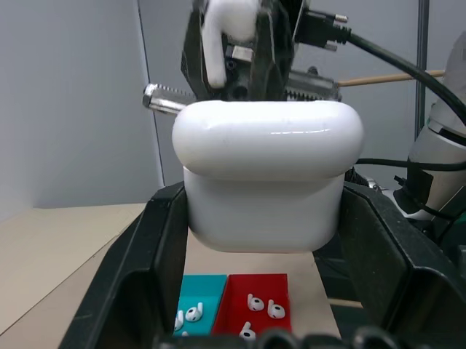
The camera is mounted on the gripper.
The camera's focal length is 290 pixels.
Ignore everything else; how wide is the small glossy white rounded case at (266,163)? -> Roughly 4.7 centimetres
